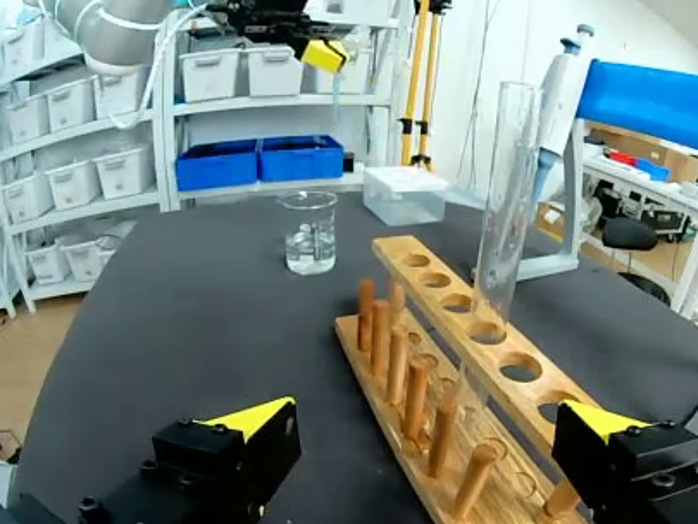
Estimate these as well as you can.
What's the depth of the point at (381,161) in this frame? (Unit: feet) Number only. 6.9
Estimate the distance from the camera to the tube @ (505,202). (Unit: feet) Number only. 0.5
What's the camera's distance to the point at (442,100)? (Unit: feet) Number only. 7.6
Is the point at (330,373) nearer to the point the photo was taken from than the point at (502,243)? No.
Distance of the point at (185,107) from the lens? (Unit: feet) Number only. 4.9
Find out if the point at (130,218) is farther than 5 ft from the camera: Yes.
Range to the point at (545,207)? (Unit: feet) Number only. 6.7
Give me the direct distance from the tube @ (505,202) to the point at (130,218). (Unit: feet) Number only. 7.4
